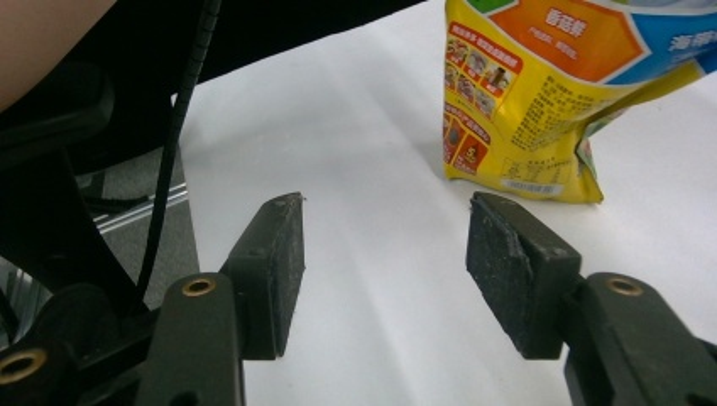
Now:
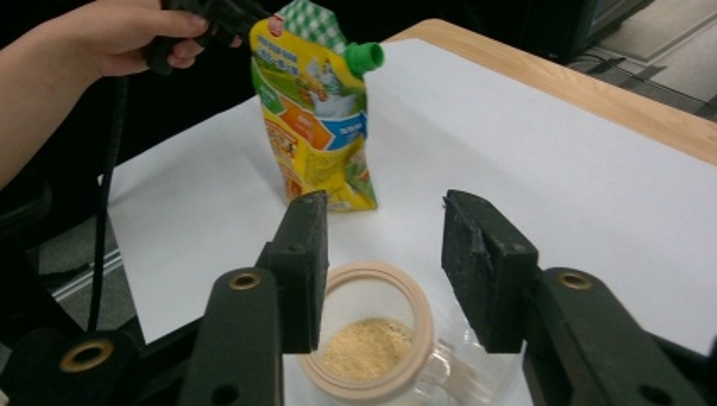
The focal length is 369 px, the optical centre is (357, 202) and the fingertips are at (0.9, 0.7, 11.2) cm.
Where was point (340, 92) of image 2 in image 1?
out of view
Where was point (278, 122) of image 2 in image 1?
[482, 29]
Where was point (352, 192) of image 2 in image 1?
[577, 170]
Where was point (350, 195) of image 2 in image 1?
[572, 175]
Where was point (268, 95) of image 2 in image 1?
out of view
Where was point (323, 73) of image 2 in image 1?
out of view
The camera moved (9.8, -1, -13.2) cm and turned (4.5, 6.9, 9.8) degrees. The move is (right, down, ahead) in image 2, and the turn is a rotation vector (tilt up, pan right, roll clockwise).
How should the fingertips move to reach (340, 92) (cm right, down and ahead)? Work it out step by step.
Match in image 1: out of view, so can't triangulate
Depth ≈ 25.9 cm
Right of the camera = (x − centre x) × depth / focal length = (340 − 357) × 25.9 / 369 = -1.2 cm
Down from the camera = (y − centre y) × depth / focal length = (92 − 202) × 25.9 / 369 = -7.7 cm
Offset = (right, down, depth) − fingertips = (-1.2, -7.7, 25.9) − (0.9, 0.7, 11.2) = (-2.1, -8.4, 14.7) cm
Between the fingers? no
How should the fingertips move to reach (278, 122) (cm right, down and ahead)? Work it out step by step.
Match in image 1: (482, 29)
Lens distortion: small
With the camera's turn undone = (482, 29) rotated by (-4.5, -6.9, -9.8) degrees = (404, 53)
Disparity in x = 404 − 278 = 126 px
Pixels from centre = 404 − 357 = 47 px
Depth = (focal length × move right − pixels from centre × move ahead) / disparity = (369 × 9.8 − 47 × (-13.2)) / 126 = (3616.2 − (-620.4)) / 126 = 4236.6 / 126 = 33.6 cm
Right of the camera = (x − centre x) × depth / focal length = (278 − 357) × 33.6 / 369 = -7.2 cm
Down from the camera = (y − centre y) × depth / focal length = (122 − 202) × 33.6 / 369 = -7.3 cm
Offset = (right, down, depth) − fingertips = (-7.2, -7.3, 33.6) − (0.9, 0.7, 11.2) = (-8.1, -8.0, 22.4) cm
Between the fingers? no
